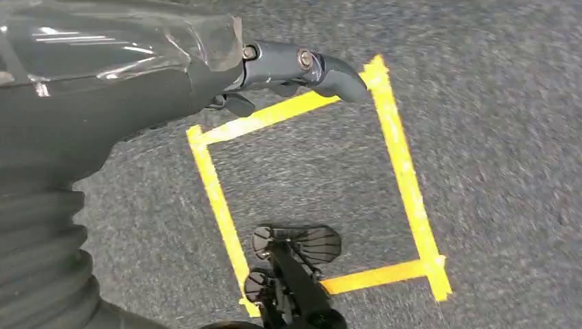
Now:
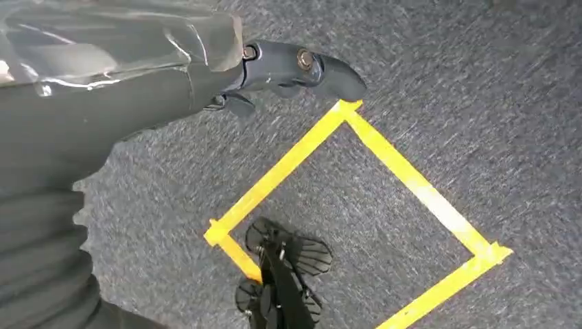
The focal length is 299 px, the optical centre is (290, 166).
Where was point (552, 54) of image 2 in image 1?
out of view
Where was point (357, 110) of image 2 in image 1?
hidden
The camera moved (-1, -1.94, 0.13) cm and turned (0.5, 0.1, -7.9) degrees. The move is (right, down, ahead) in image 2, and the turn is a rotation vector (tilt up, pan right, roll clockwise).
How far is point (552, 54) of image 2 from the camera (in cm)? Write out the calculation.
In image 1: out of view, so can't triangulate
Estimated depth ~ 29.5 cm
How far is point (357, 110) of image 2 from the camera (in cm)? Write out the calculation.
In image 1: hidden, so can't triangulate
Estimated depth ~ 33.0 cm
